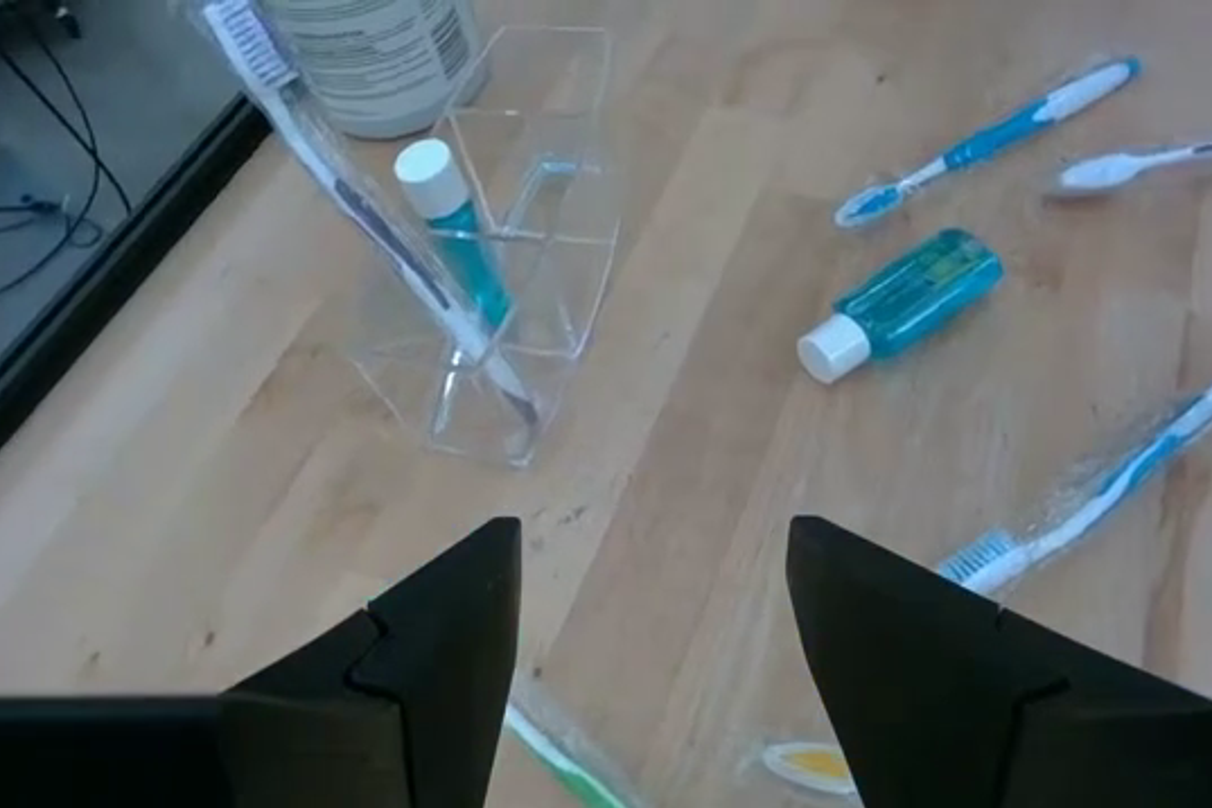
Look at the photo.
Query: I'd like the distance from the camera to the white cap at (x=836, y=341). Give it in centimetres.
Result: 29.3cm
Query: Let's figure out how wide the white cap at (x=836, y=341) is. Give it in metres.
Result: 0.026m
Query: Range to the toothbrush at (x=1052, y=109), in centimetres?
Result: 35.1cm
